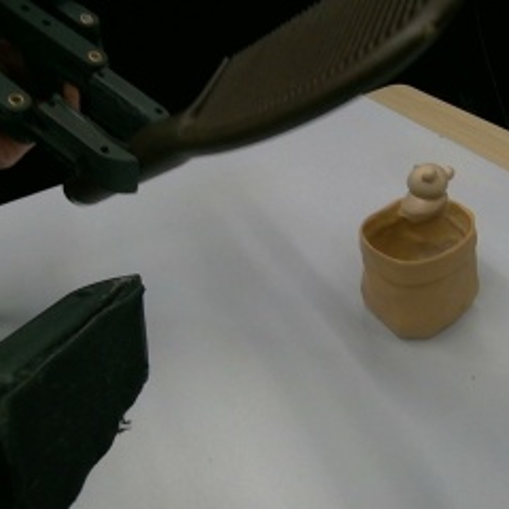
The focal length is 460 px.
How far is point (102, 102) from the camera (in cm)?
19.2
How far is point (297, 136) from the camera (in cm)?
56.8
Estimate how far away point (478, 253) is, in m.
0.386
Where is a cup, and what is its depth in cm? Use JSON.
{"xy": [418, 266], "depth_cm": 27.8}
